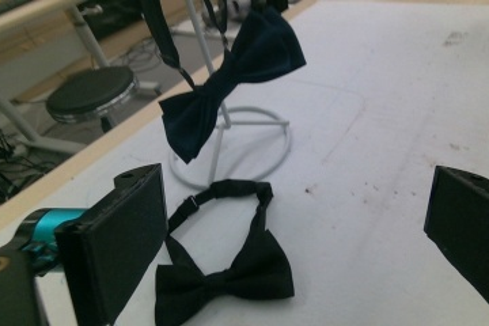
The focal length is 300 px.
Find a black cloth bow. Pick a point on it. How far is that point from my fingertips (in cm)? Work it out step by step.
Where the fingertips would meet: pixel (291, 182), depth ≈ 11.4 cm
Black cloth bow: pixel (265, 56), depth ≈ 18.8 cm
Forward = object depth − fingertip depth = 18.8 − 11.4 = 7.4 cm
Right of the fingertips ≈ -1.0 cm
Down from the fingertips ≈ -7.5 cm
Straight-line distance = √(forward² + right² + down²) = √(7.4² + (-1.0)² + (-7.5)²) = 10.6 cm
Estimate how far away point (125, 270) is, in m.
0.068
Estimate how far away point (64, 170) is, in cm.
37.3
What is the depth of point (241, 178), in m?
0.290
